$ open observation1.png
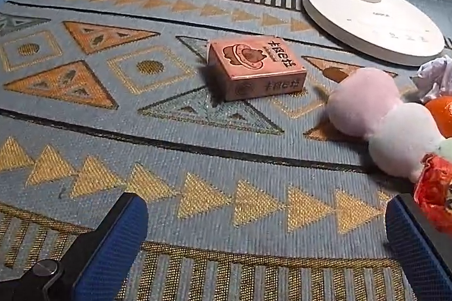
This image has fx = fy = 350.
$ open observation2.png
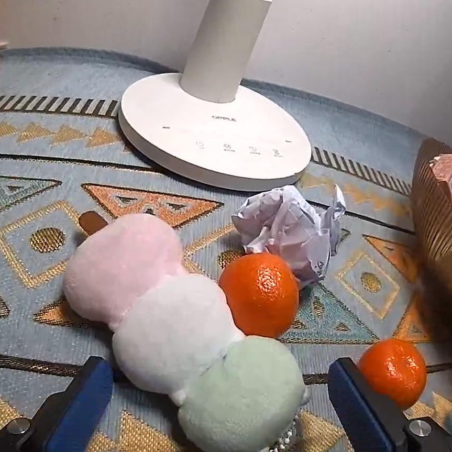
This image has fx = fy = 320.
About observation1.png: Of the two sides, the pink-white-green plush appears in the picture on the right.
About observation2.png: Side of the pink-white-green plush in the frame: left.
